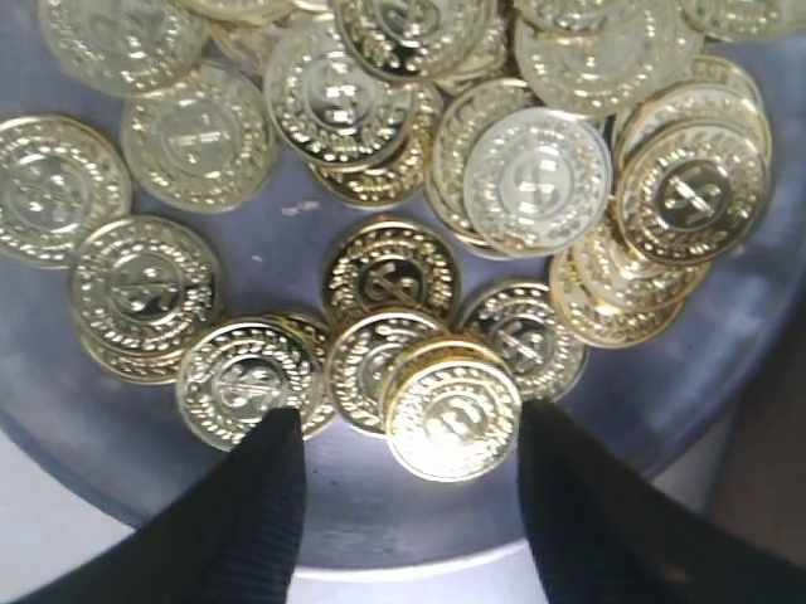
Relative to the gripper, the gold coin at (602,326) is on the right.
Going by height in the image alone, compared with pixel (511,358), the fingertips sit lower.
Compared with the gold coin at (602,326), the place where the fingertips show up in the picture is lower.
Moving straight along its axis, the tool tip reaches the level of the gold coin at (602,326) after 0.04m.
